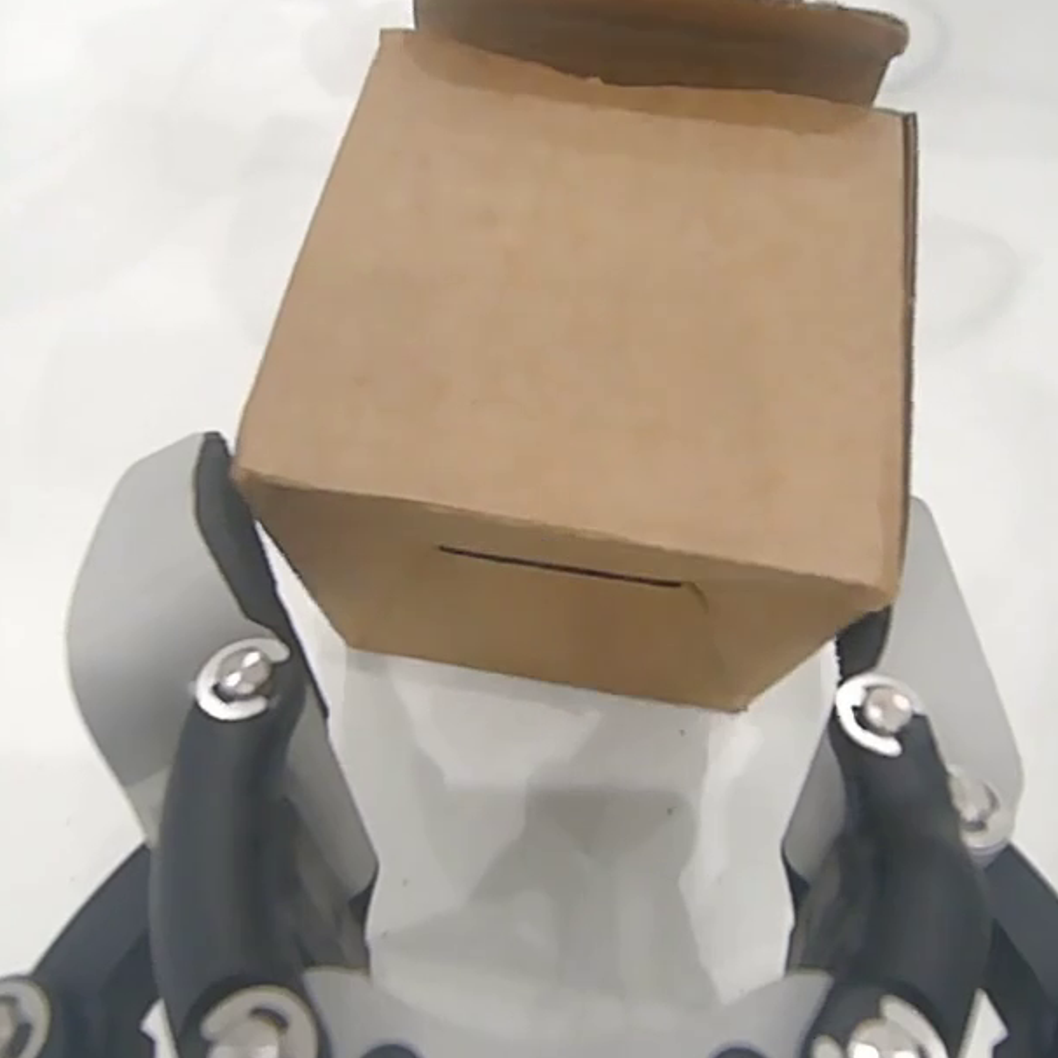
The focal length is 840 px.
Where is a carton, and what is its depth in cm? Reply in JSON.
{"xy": [590, 384], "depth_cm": 10.1}
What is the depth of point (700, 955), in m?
0.14
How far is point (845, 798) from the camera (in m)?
0.08
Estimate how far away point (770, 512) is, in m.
0.10
